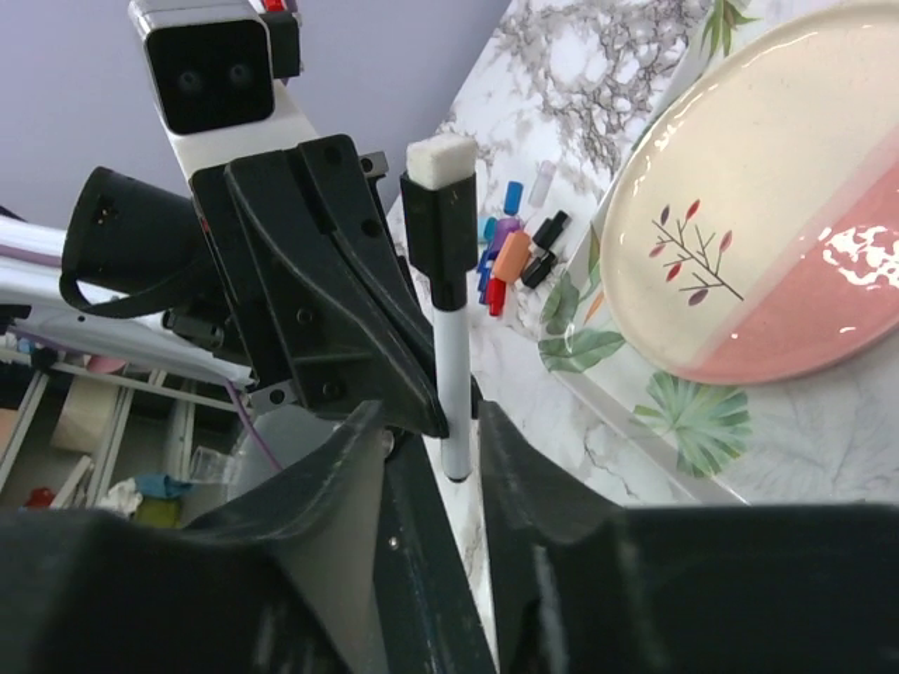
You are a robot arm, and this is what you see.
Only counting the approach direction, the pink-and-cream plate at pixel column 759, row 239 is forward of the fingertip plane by fourteen centimetres.
